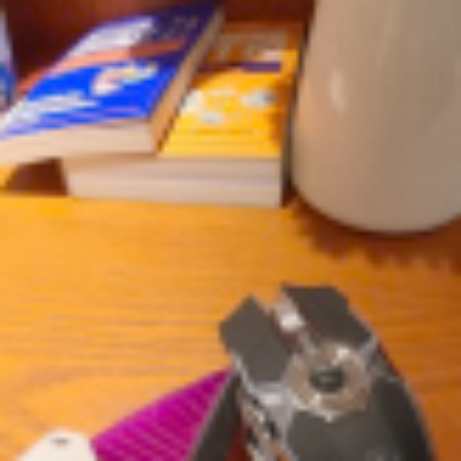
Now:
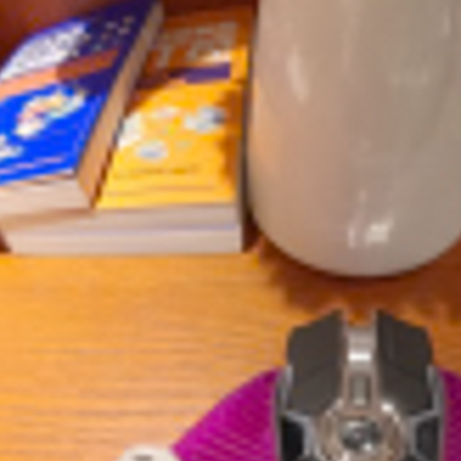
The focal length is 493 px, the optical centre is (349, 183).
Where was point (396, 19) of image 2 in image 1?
[421, 10]
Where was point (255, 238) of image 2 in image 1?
[292, 197]
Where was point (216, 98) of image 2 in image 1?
[268, 84]
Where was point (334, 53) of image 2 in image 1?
[372, 33]
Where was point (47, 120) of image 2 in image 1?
[121, 84]
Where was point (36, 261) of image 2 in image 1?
[91, 203]
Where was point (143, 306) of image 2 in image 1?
[187, 242]
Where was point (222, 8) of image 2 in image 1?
[275, 19]
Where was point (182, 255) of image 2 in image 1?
[226, 207]
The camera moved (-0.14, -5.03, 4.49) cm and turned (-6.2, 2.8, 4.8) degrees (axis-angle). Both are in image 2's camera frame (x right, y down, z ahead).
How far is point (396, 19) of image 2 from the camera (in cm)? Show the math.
Same point in image 1: (421, 10)
Lens distortion: too large to triangulate
Depth ≈ 17.4 cm
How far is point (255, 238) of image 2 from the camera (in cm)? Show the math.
Same point in image 1: (292, 197)
Lens distortion: small
Corrected for the turn = (292, 197) rotated by (6.2, -2.8, -4.8) degrees = (266, 149)
Shift in y = 149 - 238 = -89 px
Pixels from centre = 149 - 183 = -34 px
Depth = (focal length × move down - pixels from centre × move ahead) / shift = (493 × (-5.03) - (-34) × 4.49) / (-89) = (-2479.79 - (-152.66)) / (-89) = -2327.13 / (-89) = 26.1 cm
